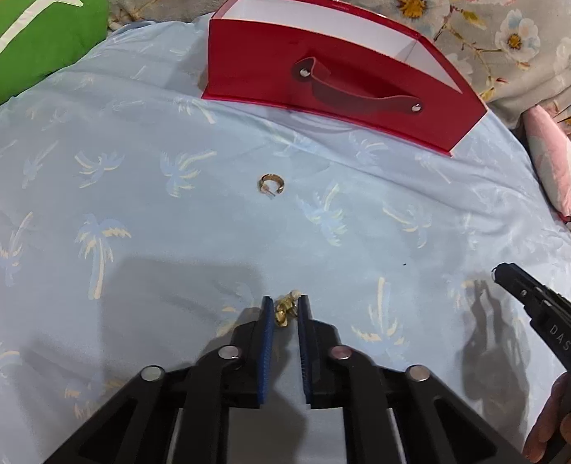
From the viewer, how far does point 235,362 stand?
73 millimetres

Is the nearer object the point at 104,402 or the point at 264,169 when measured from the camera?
the point at 104,402

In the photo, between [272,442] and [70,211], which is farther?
[70,211]

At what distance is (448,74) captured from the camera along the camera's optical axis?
272 mm

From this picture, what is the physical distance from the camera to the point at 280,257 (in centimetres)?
15.1

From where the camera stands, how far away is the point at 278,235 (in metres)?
0.159

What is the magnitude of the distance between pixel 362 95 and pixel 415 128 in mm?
85

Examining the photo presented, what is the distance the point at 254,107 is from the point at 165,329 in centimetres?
21.4

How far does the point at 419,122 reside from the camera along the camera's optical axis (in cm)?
25.2

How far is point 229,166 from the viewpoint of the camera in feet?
0.596

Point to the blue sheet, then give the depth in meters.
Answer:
(119,201), 0.146 meters

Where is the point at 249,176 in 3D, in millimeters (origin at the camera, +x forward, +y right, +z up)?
(181, -26, 40)

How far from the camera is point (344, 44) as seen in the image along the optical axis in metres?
0.180

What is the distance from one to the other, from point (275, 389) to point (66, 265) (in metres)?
0.143

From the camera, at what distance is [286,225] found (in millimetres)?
164

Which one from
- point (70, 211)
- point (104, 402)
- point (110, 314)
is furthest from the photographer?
point (70, 211)

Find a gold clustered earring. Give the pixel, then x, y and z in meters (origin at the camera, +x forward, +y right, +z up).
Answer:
(282, 311), at (0.131, -0.001, -0.042)

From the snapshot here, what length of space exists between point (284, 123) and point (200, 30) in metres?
0.298

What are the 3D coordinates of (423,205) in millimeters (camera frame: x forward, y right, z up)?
(209, 126, 25)
